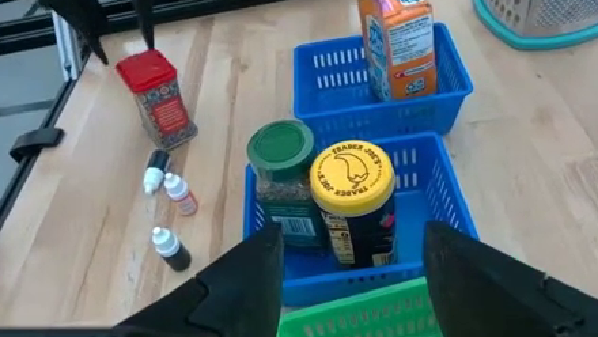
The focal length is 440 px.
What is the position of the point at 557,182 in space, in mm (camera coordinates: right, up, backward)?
(210, -12, -349)

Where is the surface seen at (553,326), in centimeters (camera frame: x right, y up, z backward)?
(3.4, -2.1, -5.8)

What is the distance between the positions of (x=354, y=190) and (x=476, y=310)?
0.170m

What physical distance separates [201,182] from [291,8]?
32.2 cm

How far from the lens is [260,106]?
0.490 m

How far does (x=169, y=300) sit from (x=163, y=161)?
0.392 meters

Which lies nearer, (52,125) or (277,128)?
(277,128)

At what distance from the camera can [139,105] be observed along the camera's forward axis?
0.431 m

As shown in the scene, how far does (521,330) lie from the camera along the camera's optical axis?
0.212ft

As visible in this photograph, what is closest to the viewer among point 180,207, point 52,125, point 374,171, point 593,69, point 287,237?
point 374,171

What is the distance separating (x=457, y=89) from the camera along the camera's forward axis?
37.9 cm

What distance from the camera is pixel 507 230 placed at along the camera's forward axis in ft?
1.083

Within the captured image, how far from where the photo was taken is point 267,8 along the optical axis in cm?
63.8

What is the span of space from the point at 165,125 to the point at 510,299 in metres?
0.420

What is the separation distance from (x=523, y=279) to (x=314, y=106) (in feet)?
1.298

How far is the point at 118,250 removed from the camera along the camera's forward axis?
1.287 ft

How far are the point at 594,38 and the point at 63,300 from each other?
57.4 centimetres

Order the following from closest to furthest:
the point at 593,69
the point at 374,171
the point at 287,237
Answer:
the point at 374,171, the point at 287,237, the point at 593,69

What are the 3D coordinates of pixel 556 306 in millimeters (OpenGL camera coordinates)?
(38, -20, -63)

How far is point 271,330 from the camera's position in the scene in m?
0.088

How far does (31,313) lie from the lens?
36.6 cm

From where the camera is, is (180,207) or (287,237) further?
(180,207)
